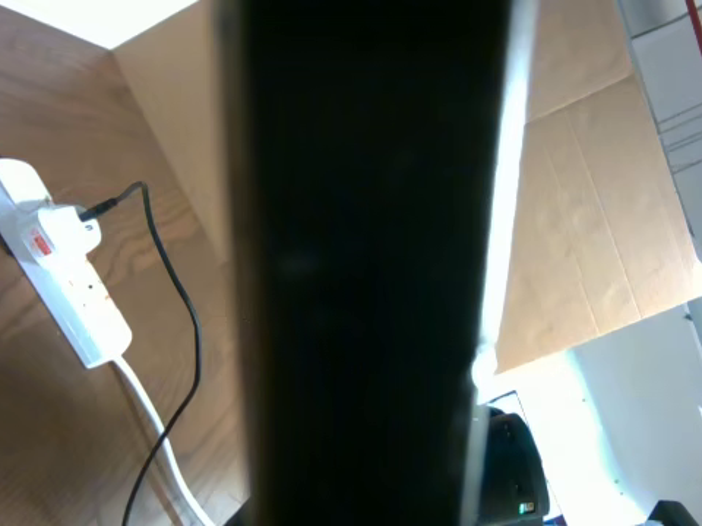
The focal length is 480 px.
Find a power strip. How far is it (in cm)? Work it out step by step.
Pixel: (50, 240)
Edges: (4, 159), (126, 349)
Apparent size = √((126 − 4)² + (349 − 159)²) = 226 px
Physical size ≈ 20.2 cm
Distance from the camera = focal length × physical size / apparent size = 480 × 20.2 / 226 = 42.9 cm
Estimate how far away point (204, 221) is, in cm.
85.1
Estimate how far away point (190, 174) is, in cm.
82.7
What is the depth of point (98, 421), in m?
0.432
